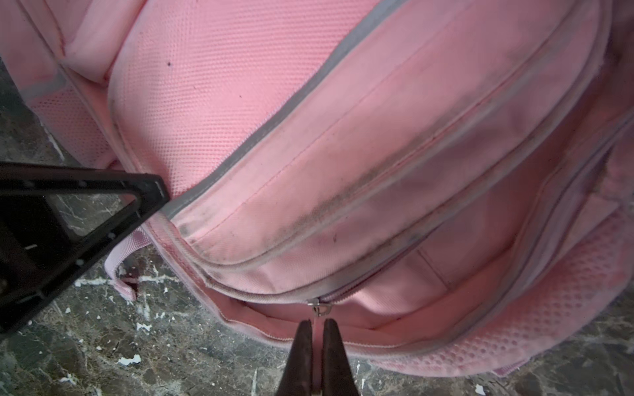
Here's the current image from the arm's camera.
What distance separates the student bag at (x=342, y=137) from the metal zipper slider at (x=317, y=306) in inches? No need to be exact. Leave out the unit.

3

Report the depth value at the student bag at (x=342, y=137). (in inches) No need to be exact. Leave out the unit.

4

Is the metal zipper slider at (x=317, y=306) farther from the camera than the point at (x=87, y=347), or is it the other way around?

point at (x=87, y=347)

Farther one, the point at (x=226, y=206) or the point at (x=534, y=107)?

point at (x=226, y=206)

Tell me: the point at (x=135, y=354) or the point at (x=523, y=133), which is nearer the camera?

point at (x=523, y=133)

